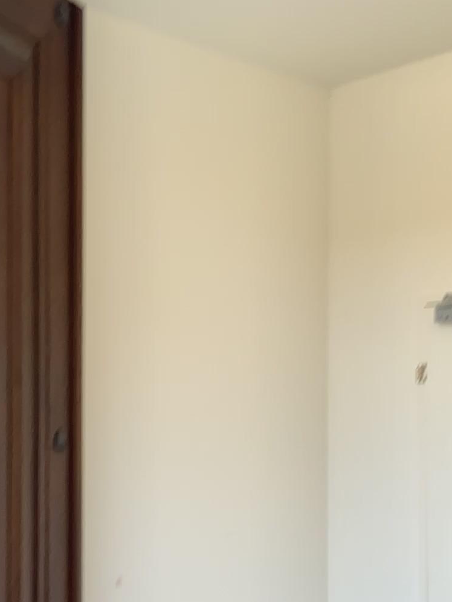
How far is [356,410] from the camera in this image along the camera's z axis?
3.97 m

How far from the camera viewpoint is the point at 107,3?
3.28 metres

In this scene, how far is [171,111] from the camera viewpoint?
3.55 metres

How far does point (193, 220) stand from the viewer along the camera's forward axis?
3.60 m

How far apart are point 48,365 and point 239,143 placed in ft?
4.68

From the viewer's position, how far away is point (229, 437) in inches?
144

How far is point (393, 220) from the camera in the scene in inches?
154

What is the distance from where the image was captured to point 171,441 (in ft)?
11.3

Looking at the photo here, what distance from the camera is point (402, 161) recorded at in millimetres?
3918

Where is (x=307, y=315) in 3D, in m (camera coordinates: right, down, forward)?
(0.34, 0.06, 4.05)

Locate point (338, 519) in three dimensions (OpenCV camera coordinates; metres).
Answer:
(0.47, 0.91, 4.00)

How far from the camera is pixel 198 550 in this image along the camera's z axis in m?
3.52

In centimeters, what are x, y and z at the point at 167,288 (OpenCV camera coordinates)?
(-21, -4, 348)
